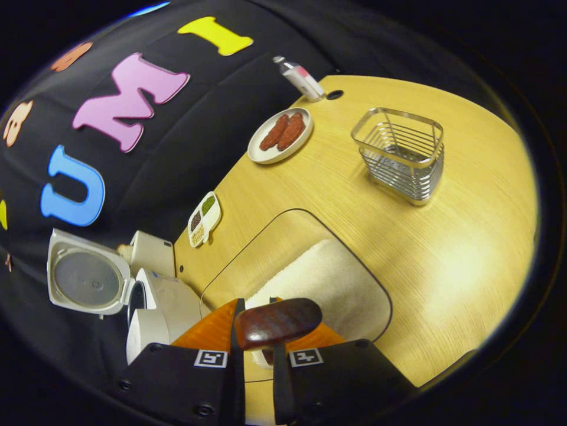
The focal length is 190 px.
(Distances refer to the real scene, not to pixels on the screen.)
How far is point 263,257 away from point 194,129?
53.0 centimetres

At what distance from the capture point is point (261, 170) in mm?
462

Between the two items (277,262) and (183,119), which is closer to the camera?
(277,262)

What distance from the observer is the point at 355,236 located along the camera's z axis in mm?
242

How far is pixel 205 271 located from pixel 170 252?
0.836ft

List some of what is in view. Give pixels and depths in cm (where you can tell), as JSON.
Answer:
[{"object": "spoon", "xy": [278, 322], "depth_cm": 8.0}, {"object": "small bottle", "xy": [299, 77], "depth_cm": 37.0}, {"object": "wire chopstick holder", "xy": [402, 154]}, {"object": "rice", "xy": [325, 278]}, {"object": "cooker", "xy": [154, 313], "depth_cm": 19.0}, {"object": "small divided dish", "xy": [204, 219], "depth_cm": 50.7}]

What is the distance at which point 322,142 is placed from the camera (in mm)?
368

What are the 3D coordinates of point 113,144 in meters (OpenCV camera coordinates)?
(-0.551, -0.272, 0.397)

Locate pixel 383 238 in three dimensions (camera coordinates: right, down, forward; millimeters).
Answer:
(129, 35, 217)

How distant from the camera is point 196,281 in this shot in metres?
0.422

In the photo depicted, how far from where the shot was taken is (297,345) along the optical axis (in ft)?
0.240

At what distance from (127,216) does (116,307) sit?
1.351ft

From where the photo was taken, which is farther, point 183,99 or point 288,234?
point 183,99

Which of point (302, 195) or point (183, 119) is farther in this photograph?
point (183, 119)

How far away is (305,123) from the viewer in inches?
16.50

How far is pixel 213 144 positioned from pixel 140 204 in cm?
38.0

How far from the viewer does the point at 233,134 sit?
2.013ft

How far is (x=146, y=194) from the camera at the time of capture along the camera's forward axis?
1.837 feet
